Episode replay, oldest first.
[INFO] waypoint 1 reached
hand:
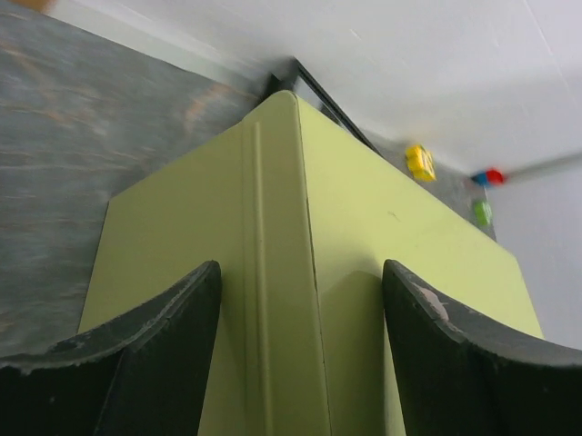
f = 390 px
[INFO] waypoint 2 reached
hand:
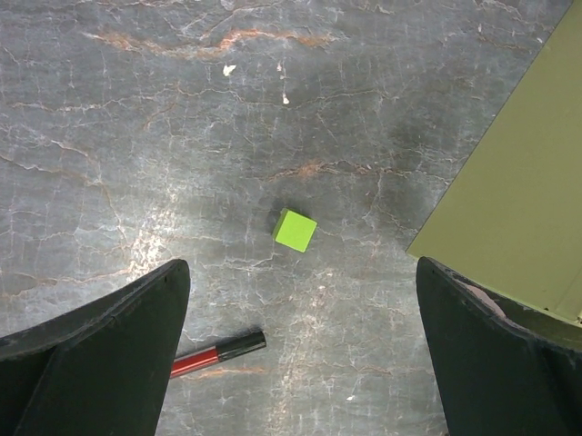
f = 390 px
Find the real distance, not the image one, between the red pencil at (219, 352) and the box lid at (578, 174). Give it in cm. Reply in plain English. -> Going straight from the red pencil at (219, 352) to the box lid at (578, 174) covers 27.1 cm.
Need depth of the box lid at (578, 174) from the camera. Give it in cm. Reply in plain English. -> The z-distance from the camera to the box lid at (578, 174) is 21.4 cm.
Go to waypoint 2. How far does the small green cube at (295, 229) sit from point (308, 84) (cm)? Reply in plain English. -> The real-world distance between point (308, 84) and the small green cube at (295, 229) is approximately 11.5 cm.
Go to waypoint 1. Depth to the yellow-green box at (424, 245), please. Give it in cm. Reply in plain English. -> The z-distance from the camera to the yellow-green box at (424, 245) is 19.1 cm.
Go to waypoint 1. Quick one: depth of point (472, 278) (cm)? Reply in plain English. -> The photo places point (472, 278) at a depth of 22.7 cm.
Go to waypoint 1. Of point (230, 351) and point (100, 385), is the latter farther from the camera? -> No.
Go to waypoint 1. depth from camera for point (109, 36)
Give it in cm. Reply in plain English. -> The camera's distance to point (109, 36) comes out to 31.1 cm.
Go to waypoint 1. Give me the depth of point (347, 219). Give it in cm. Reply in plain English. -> Measured from the camera, point (347, 219) is 14.5 cm away.
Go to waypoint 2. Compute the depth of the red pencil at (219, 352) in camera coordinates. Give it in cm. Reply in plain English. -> The camera is separated from the red pencil at (219, 352) by 30.7 cm.
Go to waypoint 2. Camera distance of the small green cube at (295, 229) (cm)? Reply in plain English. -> Relative to the camera, the small green cube at (295, 229) sits at a depth of 29.2 cm.
